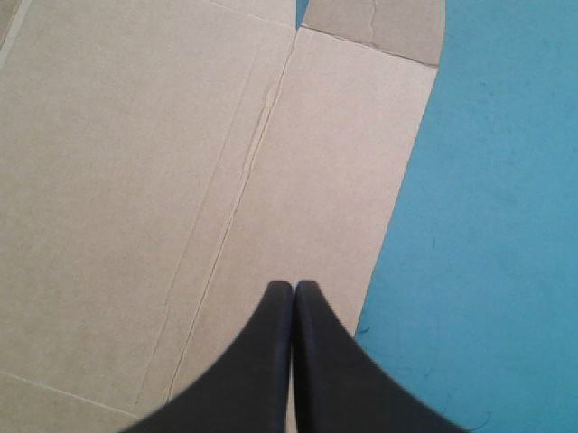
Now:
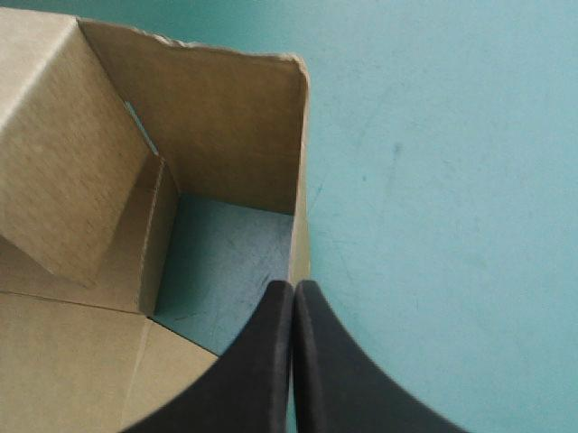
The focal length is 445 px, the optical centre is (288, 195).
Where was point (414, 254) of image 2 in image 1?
[434, 190]
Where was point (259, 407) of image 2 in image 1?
on the gripper
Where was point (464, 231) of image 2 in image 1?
[495, 165]
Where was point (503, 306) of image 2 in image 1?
[532, 253]
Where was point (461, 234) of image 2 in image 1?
[491, 168]
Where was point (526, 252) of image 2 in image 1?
[564, 192]
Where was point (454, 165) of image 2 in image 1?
[491, 86]
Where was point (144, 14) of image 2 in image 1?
out of view
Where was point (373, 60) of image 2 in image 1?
out of view
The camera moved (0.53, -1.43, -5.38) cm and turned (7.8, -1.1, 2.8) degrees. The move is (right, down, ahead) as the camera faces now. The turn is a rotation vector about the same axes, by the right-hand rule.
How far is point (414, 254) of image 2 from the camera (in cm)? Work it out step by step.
Same point in image 1: (434, 190)
Lens distortion: small
With the camera's turn undone = (434, 190) rotated by (-7.8, 1.1, -2.8) degrees = (446, 244)
Shift in x = 446 - 414 = 32 px
Pixels from centre = 446 - 288 = 158 px
Depth = (focal length * move right - pixels from centre * move ahead) / shift = (445 * 0.53 - 158 * (-5.38)) / 32 = (235.85 - (-850.04)) / 32 = 1085.89 / 32 = 33.9 cm
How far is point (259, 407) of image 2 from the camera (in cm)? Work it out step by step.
Same point in image 1: it moves with the camera, so can't triangulate
Estimated depth ≈ 6.5 cm
